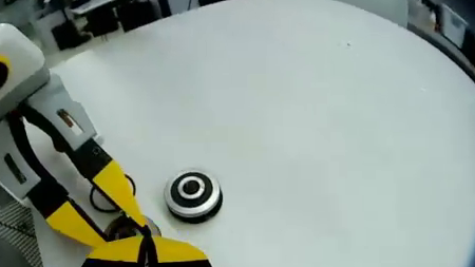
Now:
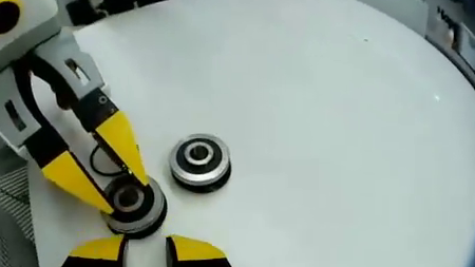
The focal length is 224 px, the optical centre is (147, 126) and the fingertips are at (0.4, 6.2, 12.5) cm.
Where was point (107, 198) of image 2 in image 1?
[108, 239]
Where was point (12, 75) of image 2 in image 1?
[7, 128]
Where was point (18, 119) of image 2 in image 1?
[18, 172]
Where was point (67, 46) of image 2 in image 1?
[57, 96]
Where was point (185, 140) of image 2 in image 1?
[177, 176]
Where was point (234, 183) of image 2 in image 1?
[226, 212]
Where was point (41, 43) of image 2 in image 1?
[32, 94]
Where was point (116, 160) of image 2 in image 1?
[114, 206]
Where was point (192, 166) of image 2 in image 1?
[186, 200]
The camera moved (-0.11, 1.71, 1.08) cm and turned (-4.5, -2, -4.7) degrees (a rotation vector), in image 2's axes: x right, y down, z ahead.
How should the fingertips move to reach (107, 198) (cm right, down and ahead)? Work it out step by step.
Same point in image 1: (108, 239)
Lens distortion: too large to triangulate
Depth ≈ 13.3 cm
Right of the camera ≈ -2.5 cm
Down from the camera ≈ 4.5 cm
From the fingertips = (right, down, depth) - fingertips = (-2.5, 4.5, 13.3) - (0.4, 6.2, 12.5) = (-2.9, -1.7, 0.8) cm
Between the fingers? maybe
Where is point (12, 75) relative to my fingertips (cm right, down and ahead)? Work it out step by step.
Same point in image 1: (7, 128)
Lens distortion: too large to triangulate
Depth ≈ 13.4 cm
Right of the camera ≈ -9.5 cm
Down from the camera ≈ -3.6 cm
From the fingertips = (right, down, depth) - fingertips = (-9.5, -3.6, 13.4) - (0.4, 6.2, 12.5) = (-9.9, -9.8, 0.9) cm
Between the fingers? no
